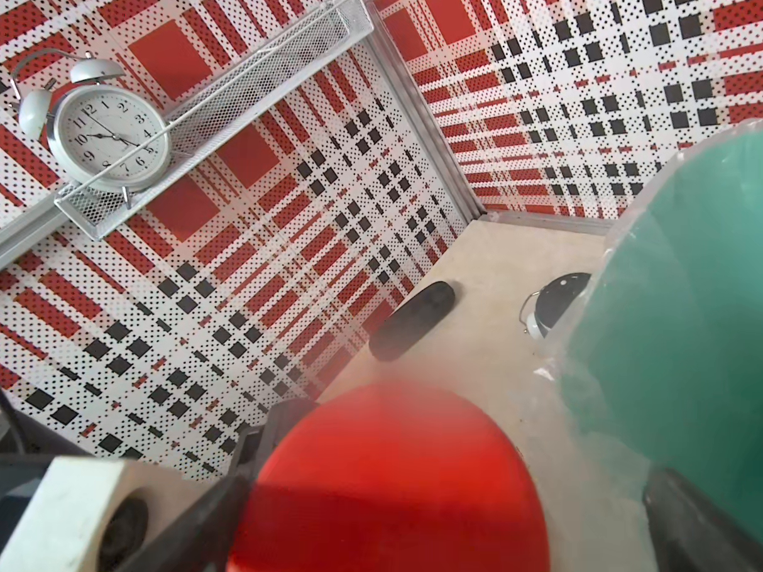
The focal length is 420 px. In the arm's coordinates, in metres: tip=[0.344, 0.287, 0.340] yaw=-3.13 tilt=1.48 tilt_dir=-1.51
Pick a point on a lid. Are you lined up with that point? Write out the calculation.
Lid: pixel (390, 517)
Going straight down, the gripper lands at: (446, 509)
Offset right in the picture ≈ -0.004 m
Offset up in the picture ≈ -0.008 m
Picture right, in the arm's axes = (cos(yaw), sin(yaw)) = (cos(-3.13), sin(-3.13)) = (-1.000, -0.012)
Picture up, in the arm's axes = (-sin(yaw), cos(yaw)) = (0.012, -1.000)
Move = offset right × picture right + offset up × picture up = -0.004 × (-1.000, -0.012) + (-0.008) × (0.012, -1.000) = (0.004, 0.008) m
Goal = tip + move = (0.344, 0.287) + (0.004, 0.008) = (0.348, 0.295) m
Distance to move = √(0.004² + 0.008²) = 0.009 m
Lined up (within 0.02 m)? 0.009 < 0.02, so yes
